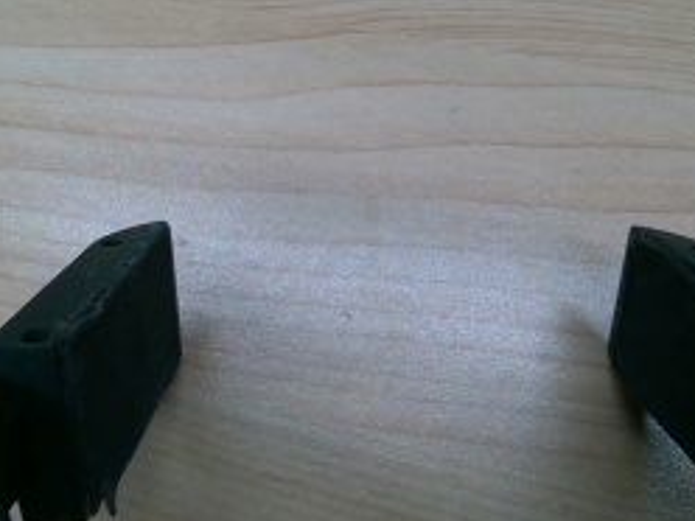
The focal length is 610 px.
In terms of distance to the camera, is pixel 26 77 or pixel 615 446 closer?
pixel 615 446

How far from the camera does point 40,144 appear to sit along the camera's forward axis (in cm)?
12.2

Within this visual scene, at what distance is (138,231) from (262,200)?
0.036 metres

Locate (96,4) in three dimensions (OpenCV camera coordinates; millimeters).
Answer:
(-59, -60, 140)

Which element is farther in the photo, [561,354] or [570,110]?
[570,110]

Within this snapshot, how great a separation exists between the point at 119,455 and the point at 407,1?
0.385ft

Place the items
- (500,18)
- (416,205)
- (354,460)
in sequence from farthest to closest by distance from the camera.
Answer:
(500,18)
(416,205)
(354,460)

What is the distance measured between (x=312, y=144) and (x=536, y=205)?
46mm

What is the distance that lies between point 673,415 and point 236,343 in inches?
2.62

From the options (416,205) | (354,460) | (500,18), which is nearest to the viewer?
(354,460)

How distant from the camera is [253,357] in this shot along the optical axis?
10.4cm

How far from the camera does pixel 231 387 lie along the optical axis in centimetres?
10.1

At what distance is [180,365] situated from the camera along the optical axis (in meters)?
0.103

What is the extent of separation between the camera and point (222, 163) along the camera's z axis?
12.1cm

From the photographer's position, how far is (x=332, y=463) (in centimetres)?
9.6

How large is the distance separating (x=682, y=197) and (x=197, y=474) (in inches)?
4.05

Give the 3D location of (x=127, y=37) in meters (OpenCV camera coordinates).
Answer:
(-0.050, -0.050, 0.136)

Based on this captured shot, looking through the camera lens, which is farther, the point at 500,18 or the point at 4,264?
the point at 500,18

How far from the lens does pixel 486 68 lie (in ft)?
0.436

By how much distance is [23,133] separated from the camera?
0.123 m

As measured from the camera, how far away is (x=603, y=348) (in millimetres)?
106

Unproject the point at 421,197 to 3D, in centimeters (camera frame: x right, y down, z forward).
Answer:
(1.4, -1.2, 11.8)
